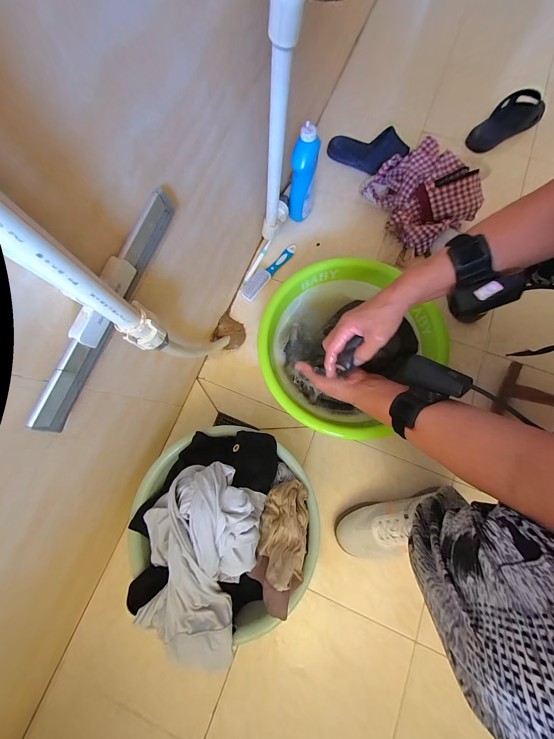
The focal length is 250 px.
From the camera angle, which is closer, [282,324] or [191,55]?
[191,55]

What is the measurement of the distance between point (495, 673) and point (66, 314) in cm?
41.0

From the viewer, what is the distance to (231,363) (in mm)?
583

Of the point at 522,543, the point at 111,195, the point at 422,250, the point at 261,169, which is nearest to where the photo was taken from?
the point at 522,543

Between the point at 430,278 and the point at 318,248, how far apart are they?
0.402 metres

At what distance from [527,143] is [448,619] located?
1.102 meters

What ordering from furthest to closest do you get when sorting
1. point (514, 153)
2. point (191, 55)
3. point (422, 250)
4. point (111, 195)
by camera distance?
point (514, 153) → point (422, 250) → point (191, 55) → point (111, 195)

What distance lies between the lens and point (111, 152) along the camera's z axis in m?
0.230

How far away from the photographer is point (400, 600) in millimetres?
472

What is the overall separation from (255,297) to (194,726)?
835 mm

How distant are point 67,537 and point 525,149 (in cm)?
134.3

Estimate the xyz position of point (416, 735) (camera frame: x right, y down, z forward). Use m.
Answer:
(0.237, 0.622, 0.418)

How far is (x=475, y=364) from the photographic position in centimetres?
58.1

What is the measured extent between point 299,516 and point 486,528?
0.796ft

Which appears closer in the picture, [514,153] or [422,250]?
[422,250]

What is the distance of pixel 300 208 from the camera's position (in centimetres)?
61.7

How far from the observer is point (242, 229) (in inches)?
21.55

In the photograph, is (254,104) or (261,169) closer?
(254,104)

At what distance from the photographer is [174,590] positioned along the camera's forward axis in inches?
13.51

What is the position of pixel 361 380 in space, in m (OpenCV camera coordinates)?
(0.134, 0.017, 0.388)

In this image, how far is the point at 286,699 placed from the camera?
0.449 m

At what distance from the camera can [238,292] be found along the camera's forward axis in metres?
0.619

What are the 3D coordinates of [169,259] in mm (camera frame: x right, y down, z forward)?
(-156, -160, 356)
